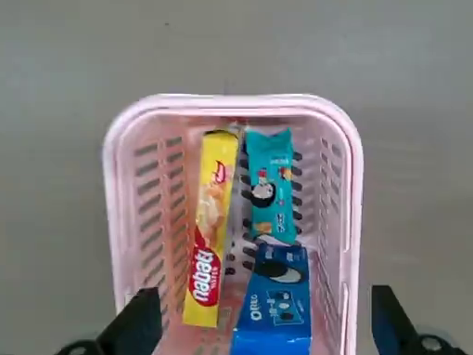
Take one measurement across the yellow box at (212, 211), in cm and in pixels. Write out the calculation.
Actual size ≈ 20.1 cm
Edge pixels: (200, 326), (222, 131)
Size in pixels = √((222 − 200)² + (326 − 131)²) = 196 px
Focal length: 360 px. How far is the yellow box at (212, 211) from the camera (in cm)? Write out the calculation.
Distance from the camera = focal length × actual size / size in pixels = 360 × 20.1 / 196 = 36.9 cm
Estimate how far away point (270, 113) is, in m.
0.266
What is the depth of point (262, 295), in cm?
32.5
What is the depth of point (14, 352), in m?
0.475
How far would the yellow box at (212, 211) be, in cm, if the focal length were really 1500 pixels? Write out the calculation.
Distance from the camera = focal length × actual size / size in pixels = 1500 × 20.1 / 196 = 153.8 cm
